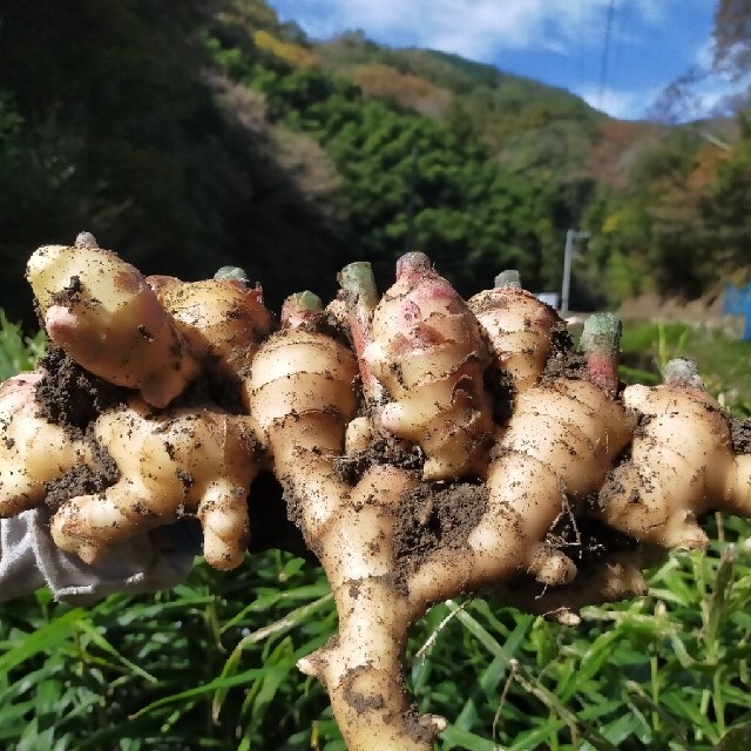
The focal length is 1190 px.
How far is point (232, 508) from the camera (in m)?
0.42
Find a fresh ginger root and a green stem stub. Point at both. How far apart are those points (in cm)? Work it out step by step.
Fresh ginger root: pixel (431, 370), depth ≈ 40.0 cm
Green stem stub: pixel (602, 350), depth ≈ 42.9 cm
Difference in the image plane ≈ 6.4 cm
Depth difference = 42.9 - 40.0 = 2.9 cm
Straight-line distance = √(difference in the image plane² + depth difference²) = √(6.4² + 2.9²) = 7.0 cm
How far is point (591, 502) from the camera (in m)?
0.41
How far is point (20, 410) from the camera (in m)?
0.46
